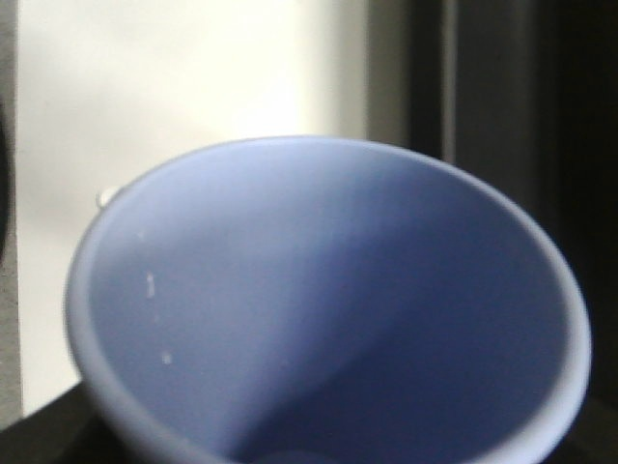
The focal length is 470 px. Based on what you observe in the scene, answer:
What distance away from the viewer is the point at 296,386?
0.138 metres

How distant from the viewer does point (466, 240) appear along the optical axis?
0.365 ft

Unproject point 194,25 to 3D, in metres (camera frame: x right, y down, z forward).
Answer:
(-0.096, -0.159, 0.385)

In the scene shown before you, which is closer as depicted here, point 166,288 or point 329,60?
point 166,288

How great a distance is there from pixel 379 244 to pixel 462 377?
0.052 meters

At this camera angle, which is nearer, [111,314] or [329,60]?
[111,314]

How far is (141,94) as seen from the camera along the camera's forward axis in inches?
15.39

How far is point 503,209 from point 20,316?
0.419 meters

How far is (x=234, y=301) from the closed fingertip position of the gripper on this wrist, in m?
0.026

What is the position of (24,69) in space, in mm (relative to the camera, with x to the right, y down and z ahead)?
(-242, -128, 400)

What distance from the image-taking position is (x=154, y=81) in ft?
1.277

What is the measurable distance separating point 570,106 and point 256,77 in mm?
227

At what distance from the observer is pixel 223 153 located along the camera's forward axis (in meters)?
0.120

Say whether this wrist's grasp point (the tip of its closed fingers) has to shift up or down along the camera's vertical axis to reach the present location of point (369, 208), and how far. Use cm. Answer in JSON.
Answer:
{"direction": "up", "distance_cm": 3.6}

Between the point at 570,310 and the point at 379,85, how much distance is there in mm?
307

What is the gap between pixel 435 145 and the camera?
0.962ft

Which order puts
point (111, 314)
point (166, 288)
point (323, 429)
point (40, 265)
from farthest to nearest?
point (40, 265), point (323, 429), point (166, 288), point (111, 314)

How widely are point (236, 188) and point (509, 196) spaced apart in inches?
9.48

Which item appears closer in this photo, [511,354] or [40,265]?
[511,354]

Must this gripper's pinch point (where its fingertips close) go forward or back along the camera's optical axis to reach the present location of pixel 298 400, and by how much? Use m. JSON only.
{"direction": "forward", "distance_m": 0.022}

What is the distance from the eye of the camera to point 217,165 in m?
0.119

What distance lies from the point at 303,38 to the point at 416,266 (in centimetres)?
29.5

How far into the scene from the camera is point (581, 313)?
0.274 feet

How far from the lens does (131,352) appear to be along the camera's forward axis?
8.9cm

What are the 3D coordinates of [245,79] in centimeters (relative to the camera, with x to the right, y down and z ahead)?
(-5.4, -11.4, 38.0)

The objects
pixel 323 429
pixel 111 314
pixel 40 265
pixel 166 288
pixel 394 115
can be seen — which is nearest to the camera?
pixel 111 314

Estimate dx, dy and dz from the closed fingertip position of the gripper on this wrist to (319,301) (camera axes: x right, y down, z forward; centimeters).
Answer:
(0.1, -0.9, 2.0)
